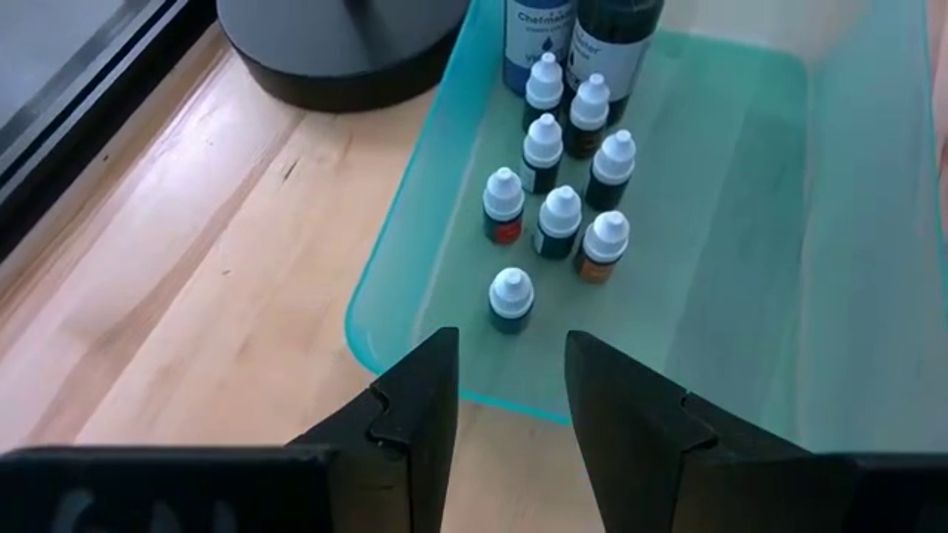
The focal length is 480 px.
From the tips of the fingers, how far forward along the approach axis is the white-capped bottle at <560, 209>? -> Something like 0.101 m.
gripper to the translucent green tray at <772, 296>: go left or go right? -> Easy: right.
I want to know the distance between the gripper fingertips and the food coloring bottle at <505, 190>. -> I estimate 0.107 m.
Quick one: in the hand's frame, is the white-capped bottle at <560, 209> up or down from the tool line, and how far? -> 0.011 m up in the tool frame.
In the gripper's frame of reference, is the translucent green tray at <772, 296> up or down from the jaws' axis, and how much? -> Shift 0.032 m down.
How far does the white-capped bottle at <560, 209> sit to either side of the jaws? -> About 0.024 m right, I think.
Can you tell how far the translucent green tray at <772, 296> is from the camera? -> I'd estimate 0.222 m.
